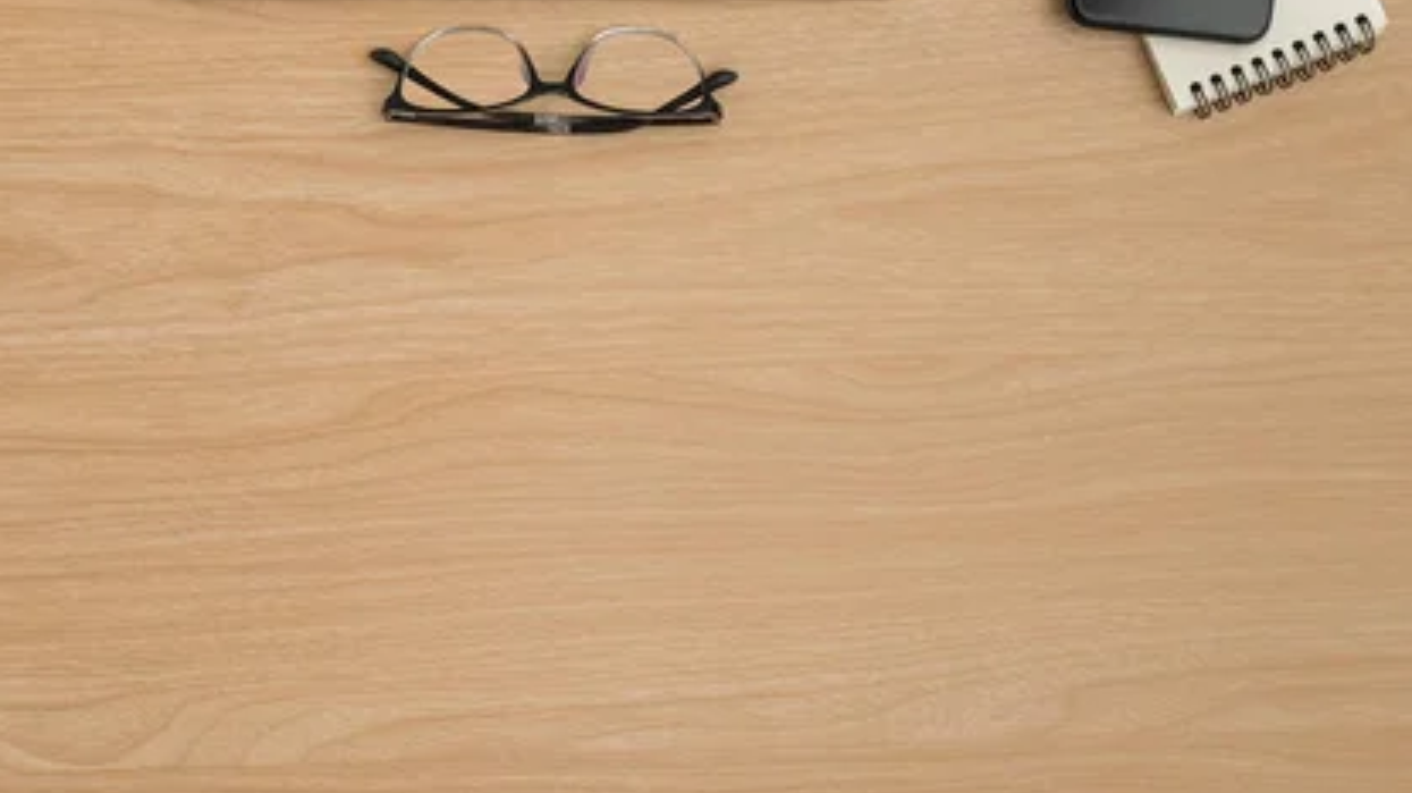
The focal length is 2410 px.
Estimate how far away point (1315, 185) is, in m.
0.909
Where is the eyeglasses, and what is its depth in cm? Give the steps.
Location: (515, 79)
Opposite edges: (372, 56), (736, 79)
Apparent span = √((736 - 372)² + (79 - 56)²) = 365 px
True span ≈ 13.8 cm
Depth = focal length · true span / apparent span = 2410 · 13.8 / 365 = 91.1 cm
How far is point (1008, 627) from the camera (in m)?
0.904
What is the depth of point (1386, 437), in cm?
90.7
